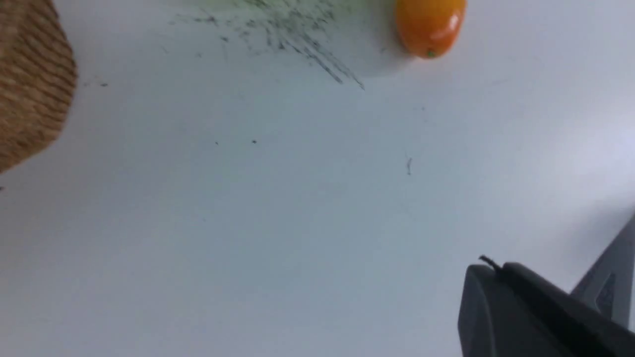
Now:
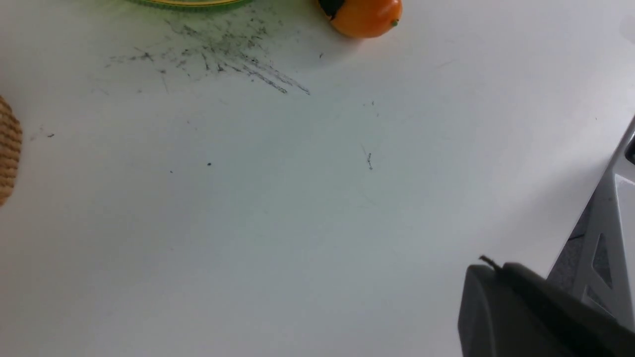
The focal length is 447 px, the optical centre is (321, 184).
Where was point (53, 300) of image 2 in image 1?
[91, 250]
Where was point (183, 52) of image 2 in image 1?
[248, 23]
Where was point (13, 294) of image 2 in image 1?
[53, 238]
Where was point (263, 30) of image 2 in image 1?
[330, 14]
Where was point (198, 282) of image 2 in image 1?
[229, 259]
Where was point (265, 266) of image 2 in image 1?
[293, 255]
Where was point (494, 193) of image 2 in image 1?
[524, 224]
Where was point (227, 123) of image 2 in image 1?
[279, 104]
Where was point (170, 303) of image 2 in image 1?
[199, 274]
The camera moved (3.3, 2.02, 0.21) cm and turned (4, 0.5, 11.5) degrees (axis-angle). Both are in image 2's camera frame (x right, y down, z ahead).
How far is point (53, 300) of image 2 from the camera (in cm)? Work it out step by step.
In image 1: (91, 250)
Lens distortion: small
Without the rotation = (91, 250) rotated by (-4, -0.5, -11.5) degrees = (104, 329)
Shift in x = 104 − 53 = 51 px
Pixels from centre = 104 − 321 = -217 px
Depth = (focal length × move right − pixels from centre × move ahead) / shift = (447 × 3.3 − (-217) × 0.21) / 51 = (1475.1 − (-45.57)) / 51 = 1520.67 / 51 = 29.8 cm
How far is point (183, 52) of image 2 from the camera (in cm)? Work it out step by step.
In image 1: (248, 23)
Lens distortion: small
Without the rotation = (248, 23) rotated by (-4, -0.5, -11.5) degrees = (219, 75)
Shift in x = 219 − 183 = 36 px
Pixels from centre = 219 − 321 = -102 px
Depth = (focal length × move right − pixels from centre × move ahead) / shift = (447 × 3.3 − (-102) × 0.21) / 36 = (1475.1 − (-21.42)) / 36 = 1496.52 / 36 = 41.6 cm
